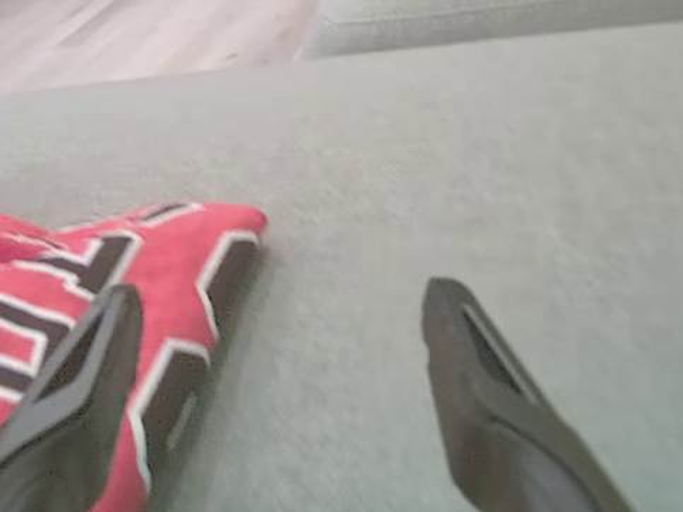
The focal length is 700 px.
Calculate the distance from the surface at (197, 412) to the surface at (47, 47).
Roughly 1812 mm.
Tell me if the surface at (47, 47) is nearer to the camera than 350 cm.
yes
